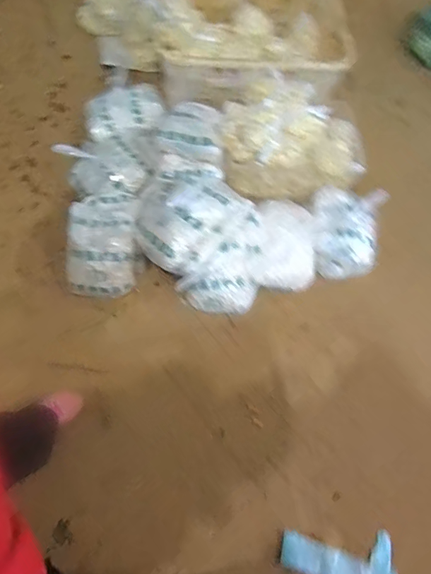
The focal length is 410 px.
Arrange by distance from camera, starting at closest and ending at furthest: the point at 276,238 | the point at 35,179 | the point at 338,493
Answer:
the point at 338,493
the point at 276,238
the point at 35,179

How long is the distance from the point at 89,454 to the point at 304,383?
674 mm

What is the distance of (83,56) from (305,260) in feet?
4.481

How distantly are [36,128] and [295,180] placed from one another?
1.045 meters

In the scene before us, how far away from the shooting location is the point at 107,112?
147.3cm

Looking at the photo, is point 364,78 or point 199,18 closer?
point 199,18

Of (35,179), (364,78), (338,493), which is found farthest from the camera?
(364,78)

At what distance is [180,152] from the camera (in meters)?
1.321

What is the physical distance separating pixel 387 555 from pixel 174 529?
57.2 cm

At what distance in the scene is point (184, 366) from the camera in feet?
4.144

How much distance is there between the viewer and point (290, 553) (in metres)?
1.066

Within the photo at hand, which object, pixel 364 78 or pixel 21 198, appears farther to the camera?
pixel 364 78

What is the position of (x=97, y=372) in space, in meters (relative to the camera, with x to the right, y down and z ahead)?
(-0.359, 0.260, 1.209)

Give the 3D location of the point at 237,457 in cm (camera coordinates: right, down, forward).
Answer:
(6.4, 49.5, 116.9)

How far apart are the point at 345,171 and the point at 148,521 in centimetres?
119.2

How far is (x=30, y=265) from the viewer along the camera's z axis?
136.9 cm

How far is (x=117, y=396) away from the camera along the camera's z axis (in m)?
1.190

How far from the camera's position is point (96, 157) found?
1.392 meters

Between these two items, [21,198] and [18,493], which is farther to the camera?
[21,198]

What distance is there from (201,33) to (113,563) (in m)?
1.679

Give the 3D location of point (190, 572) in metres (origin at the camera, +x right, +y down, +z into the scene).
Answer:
(-0.064, 0.731, 1.011)

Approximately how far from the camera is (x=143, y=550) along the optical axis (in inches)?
39.99

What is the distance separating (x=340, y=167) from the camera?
52.09 inches
